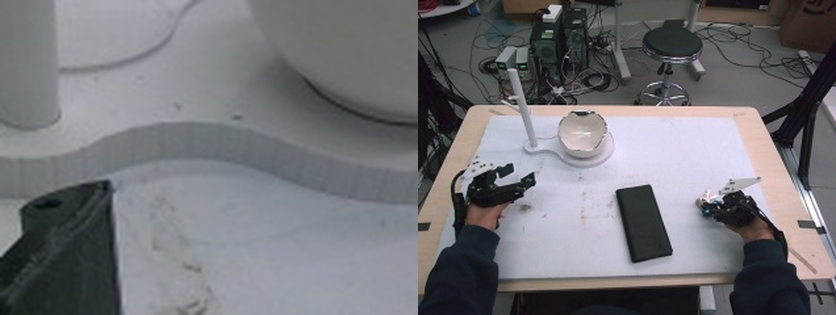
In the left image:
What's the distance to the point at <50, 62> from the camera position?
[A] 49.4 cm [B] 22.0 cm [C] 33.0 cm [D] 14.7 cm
B
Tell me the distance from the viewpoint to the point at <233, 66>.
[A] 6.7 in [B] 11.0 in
B
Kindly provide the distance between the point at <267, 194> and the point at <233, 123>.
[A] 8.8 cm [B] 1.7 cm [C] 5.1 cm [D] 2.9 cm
D
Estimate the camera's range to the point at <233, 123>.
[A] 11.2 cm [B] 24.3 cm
B
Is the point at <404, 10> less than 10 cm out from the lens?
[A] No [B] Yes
A
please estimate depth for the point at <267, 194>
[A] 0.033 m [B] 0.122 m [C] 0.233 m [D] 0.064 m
C
